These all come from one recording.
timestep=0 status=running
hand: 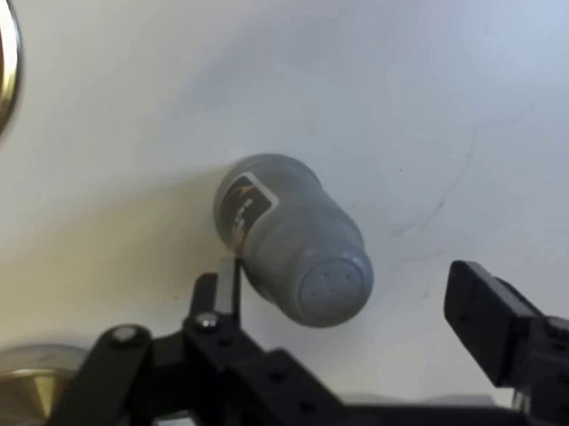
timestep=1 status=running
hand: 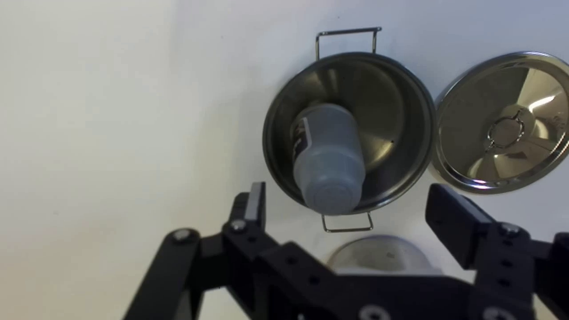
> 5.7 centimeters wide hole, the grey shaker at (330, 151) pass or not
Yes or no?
Yes
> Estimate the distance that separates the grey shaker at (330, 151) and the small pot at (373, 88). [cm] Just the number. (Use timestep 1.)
5.6
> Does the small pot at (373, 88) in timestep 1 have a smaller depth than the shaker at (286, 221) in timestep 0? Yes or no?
No
